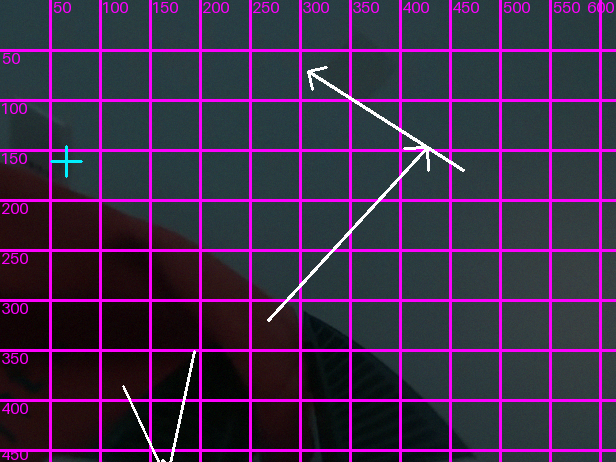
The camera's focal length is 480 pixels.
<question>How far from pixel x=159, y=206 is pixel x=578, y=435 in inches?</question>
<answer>Just about 25.1 in.</answer>
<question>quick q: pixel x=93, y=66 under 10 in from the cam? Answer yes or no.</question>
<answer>No</answer>
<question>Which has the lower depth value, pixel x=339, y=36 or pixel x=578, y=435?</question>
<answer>I'd say pixel x=339, y=36.</answer>
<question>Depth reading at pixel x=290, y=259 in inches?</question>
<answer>The depth is 24.5 in.</answer>
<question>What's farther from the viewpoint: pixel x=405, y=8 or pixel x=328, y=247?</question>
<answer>Probably pixel x=328, y=247.</answer>
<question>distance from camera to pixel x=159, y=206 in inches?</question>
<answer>Approximately 23.9 in.</answer>
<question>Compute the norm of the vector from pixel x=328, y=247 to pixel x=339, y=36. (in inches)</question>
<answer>approx 9.7 in</answer>
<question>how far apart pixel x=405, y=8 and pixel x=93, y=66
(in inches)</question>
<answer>I'd say 13.3 in.</answer>
